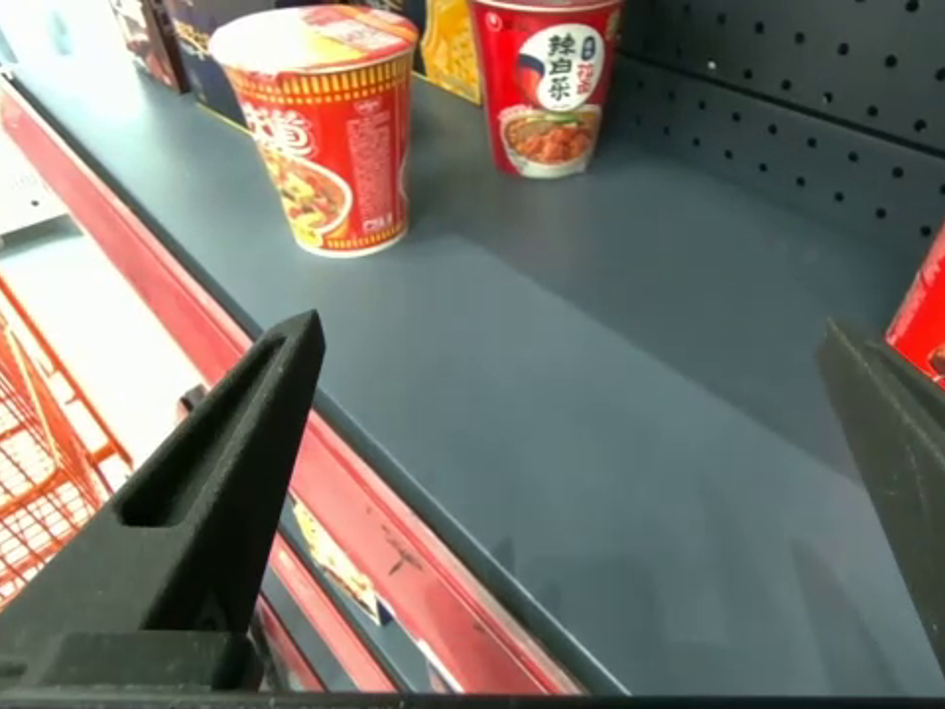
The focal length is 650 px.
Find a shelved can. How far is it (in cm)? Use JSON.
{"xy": [546, 38], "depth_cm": 37.0}
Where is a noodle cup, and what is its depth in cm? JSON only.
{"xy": [315, 62], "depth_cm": 29.5}
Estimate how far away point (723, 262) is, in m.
0.360
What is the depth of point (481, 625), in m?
0.227
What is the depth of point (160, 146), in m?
0.465
